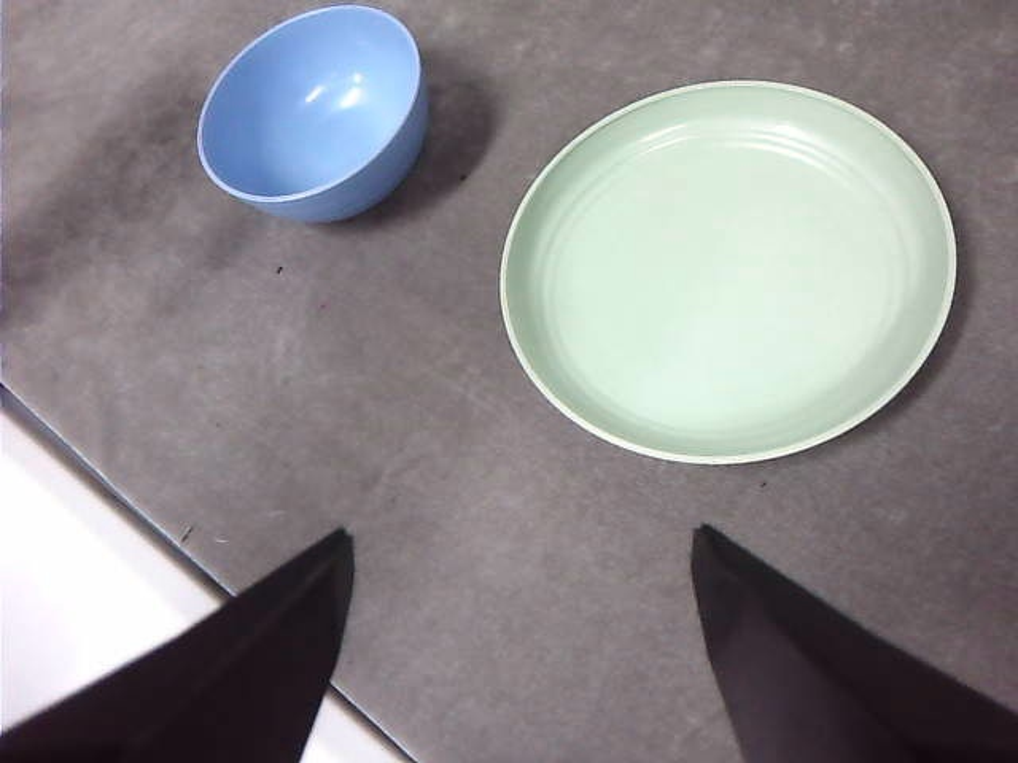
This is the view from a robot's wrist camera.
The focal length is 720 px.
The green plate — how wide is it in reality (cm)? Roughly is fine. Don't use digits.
twenty centimetres

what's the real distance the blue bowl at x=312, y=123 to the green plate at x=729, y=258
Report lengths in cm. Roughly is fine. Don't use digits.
twenty-eight centimetres

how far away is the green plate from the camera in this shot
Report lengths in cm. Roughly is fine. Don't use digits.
thirty-five centimetres

